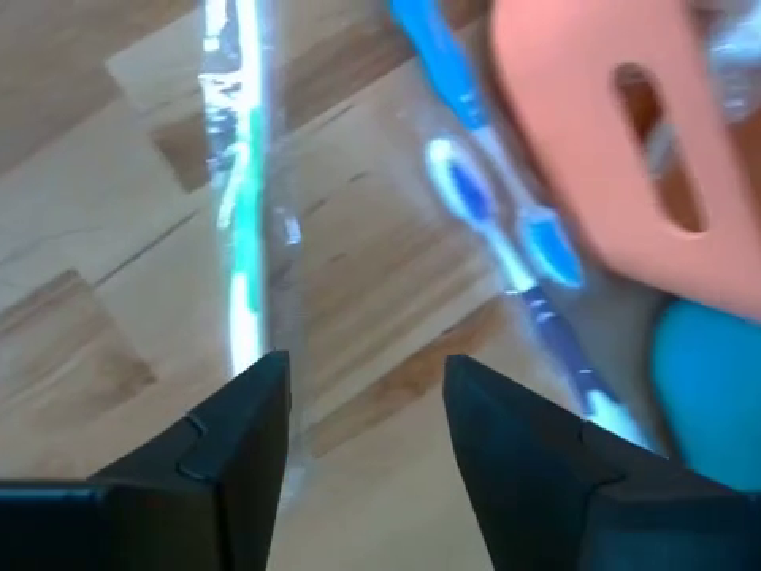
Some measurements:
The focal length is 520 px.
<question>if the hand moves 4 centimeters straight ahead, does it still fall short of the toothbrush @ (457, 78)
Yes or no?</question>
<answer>yes</answer>
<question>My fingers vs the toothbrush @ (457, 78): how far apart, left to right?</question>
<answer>3.6 centimeters to the right</answer>
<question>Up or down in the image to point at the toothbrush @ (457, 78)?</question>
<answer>up</answer>
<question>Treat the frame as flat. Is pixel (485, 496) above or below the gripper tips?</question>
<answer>below</answer>
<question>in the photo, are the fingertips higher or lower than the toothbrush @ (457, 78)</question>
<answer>lower</answer>
